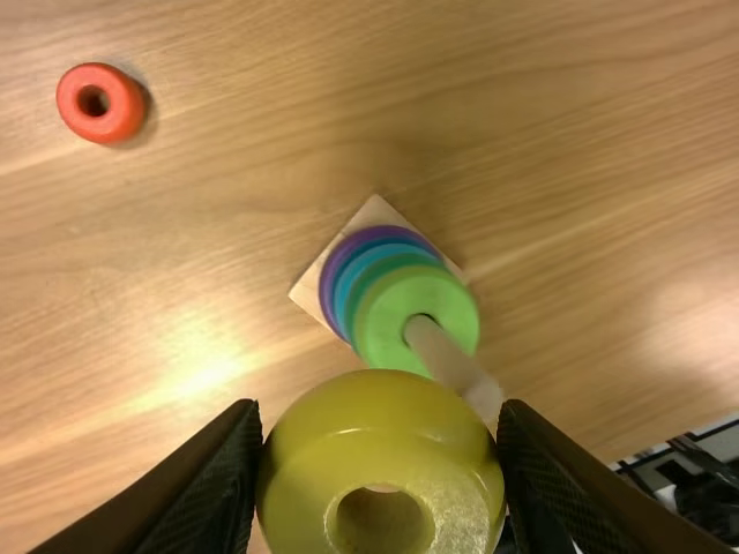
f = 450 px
1. Does the spot at pixel column 224, row 139 lie beyond 490mm of the camera?
nope
2. Tell me the distance from the viewpoint to the spot at pixel column 329, row 66. In millimetres, please. A rough figure will do. Number only.
279
3. How much farther away does the spot at pixel column 550, row 351 sit than the spot at pixel column 609, row 485 (millimetres)? A rough figure will do. Number only.
269
